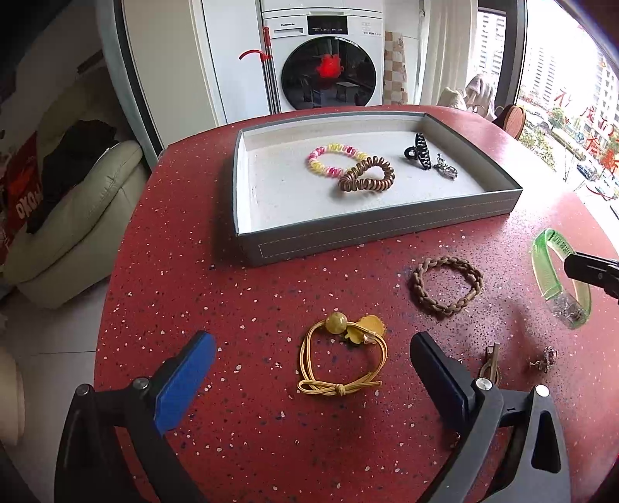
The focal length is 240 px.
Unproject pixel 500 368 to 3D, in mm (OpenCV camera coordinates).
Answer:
(130, 72, 115)

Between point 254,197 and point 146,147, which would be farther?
point 146,147

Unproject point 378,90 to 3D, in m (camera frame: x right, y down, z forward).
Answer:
(0.366, -0.956, 1.016)

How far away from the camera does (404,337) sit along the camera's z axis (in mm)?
139

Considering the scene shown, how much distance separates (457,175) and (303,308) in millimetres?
241

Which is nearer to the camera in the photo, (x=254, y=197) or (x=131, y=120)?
(x=254, y=197)

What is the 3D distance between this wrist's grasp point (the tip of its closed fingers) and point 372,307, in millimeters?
47

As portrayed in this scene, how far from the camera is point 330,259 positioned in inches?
7.08

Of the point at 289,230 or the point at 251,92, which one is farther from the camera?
the point at 251,92

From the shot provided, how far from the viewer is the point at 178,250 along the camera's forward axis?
0.660 ft

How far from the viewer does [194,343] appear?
0.307 feet

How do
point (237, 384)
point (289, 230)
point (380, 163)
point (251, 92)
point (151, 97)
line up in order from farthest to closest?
1. point (251, 92)
2. point (151, 97)
3. point (380, 163)
4. point (289, 230)
5. point (237, 384)

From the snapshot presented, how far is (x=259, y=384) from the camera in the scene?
0.423ft

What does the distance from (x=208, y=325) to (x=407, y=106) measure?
0.547 metres

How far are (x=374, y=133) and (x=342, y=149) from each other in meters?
0.089

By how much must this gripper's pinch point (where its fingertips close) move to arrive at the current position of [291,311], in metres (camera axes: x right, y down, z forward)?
(-0.013, -0.004, 0.026)

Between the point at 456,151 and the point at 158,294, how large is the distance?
391 millimetres

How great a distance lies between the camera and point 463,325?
13.9cm

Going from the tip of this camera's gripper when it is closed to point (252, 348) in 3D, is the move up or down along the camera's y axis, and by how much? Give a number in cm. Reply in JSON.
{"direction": "down", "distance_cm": 1.9}

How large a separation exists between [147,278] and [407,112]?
0.404 metres

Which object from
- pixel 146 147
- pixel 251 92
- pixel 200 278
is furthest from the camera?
pixel 251 92

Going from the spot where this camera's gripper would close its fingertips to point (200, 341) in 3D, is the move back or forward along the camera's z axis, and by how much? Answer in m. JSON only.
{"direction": "back", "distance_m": 0.034}

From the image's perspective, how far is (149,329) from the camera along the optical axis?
15.4 cm

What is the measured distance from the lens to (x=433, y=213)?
0.173 metres

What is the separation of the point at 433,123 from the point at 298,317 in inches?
13.67

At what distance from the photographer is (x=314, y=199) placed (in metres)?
0.217

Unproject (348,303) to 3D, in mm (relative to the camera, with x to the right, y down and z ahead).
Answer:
(24, 26, 157)
